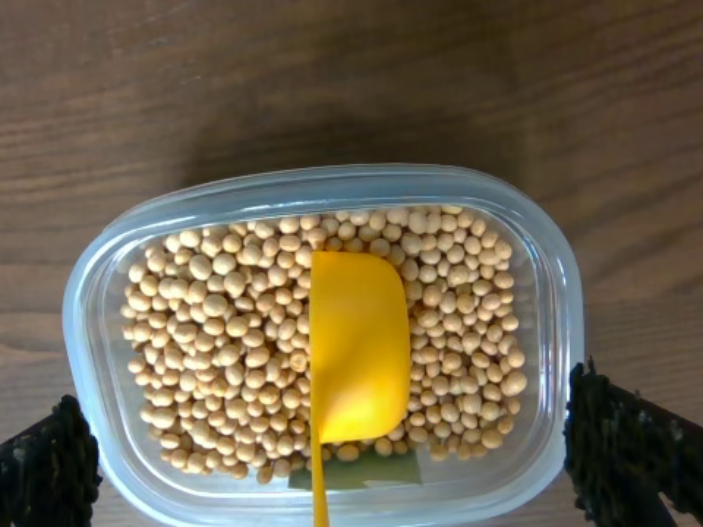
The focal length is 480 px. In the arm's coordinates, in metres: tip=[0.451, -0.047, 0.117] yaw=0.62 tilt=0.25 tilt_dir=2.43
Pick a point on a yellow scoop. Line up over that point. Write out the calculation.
Yellow scoop: at (362, 360)
Spot straight below the gripper: (323, 342)
Offset right in the image ≈ 0.012 m
Offset up in the image ≈ -0.006 m
Image right, in the arm's axes = (cos(yaw), sin(yaw)) = (cos(0.62), sin(0.62)) = (0.814, 0.581)
Image up, in the arm's axes = (-sin(yaw), cos(yaw)) = (-0.581, 0.814)
Move = offset right · image right + offset up · image up = 0.012 · (0.814, 0.581) + (-0.006) · (-0.581, 0.814) = (0.013, 0.002) m
New position = tip + move = (0.451, -0.047) + (0.013, 0.002) = (0.464, -0.045) m
Length of the move = √(0.013² + 0.002²) = 0.013 m
Already lined up (within 0.02 m)? 0.013 < 0.02, so yes
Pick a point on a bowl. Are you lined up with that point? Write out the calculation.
Bowl: at (475, 489)
Spot straight below the gripper: (323, 342)
Offset right in the image ≈ 0.052 m
Offset up in the image ≈ -0.054 m
Image right, in the arm's axes = (cos(yaw), sin(yaw)) = (cos(0.62), sin(0.62)) = (0.814, 0.581)
Image up, in the arm's axes = (-sin(yaw), cos(yaw)) = (-0.581, 0.814)
Move = offset right · image right + offset up · image up = 0.052 · (0.814, 0.581) + (-0.054) · (-0.581, 0.814) = (0.074, -0.014) m
New position = tip + move = (0.451, -0.047) + (0.074, -0.014) = (0.525, -0.061) m
Length of the move = √(0.074² + (-0.014)²) = 0.075 m
Lined up (within 0.02 m)? 0.075 ≥ 0.02, so no
